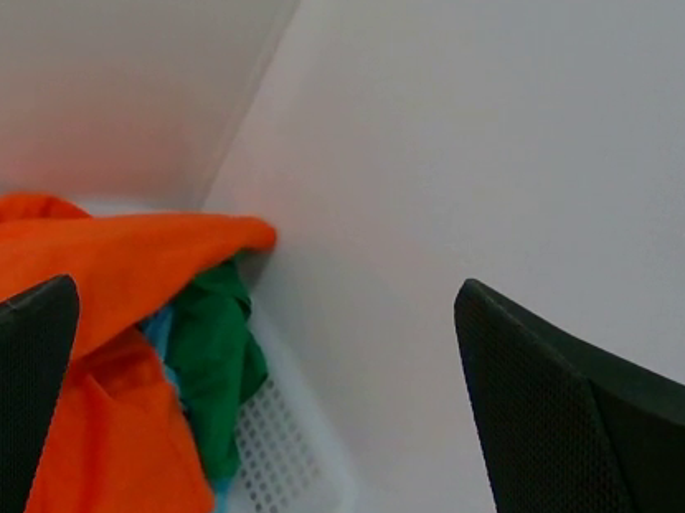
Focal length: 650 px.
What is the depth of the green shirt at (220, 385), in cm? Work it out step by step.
Real span ≈ 16.1 cm
Opposite edges: (196, 277), (238, 465)
Span in pixels = √((238 - 196)² + (465 - 277)²) = 193 px
Depth = focal length × real span / span in pixels = 650 × 16.1 / 193 = 54.2 cm
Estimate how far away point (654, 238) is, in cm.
33.0
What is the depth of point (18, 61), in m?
0.480
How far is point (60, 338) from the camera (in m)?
0.140
